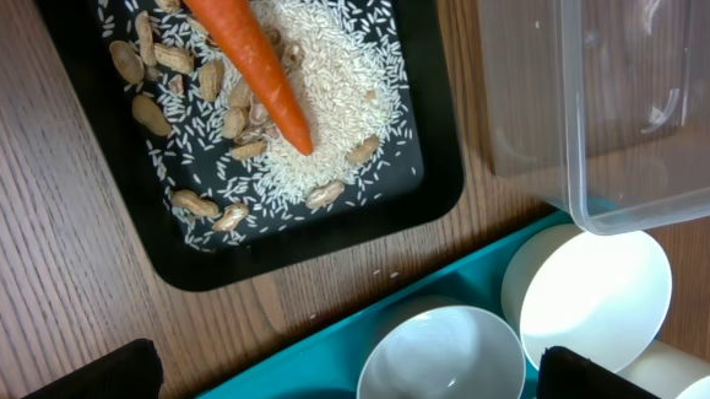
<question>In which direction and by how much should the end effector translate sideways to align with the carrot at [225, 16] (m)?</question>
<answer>left: 0.062</answer>
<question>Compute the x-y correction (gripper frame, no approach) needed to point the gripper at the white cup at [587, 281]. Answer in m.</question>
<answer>right: 0.191; down: 0.112</answer>
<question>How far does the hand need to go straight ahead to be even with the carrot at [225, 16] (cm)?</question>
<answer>15.1</answer>
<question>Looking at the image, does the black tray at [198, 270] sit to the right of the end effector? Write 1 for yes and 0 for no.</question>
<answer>0</answer>
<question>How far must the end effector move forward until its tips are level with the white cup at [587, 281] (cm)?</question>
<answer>19.4</answer>
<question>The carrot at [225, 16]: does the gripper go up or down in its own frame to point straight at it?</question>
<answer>up</answer>
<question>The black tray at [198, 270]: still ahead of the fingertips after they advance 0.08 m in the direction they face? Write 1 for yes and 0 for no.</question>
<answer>1</answer>
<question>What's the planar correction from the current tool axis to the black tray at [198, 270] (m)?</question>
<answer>left: 0.093; down: 0.063</answer>
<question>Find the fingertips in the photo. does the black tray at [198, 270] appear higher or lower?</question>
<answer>higher</answer>
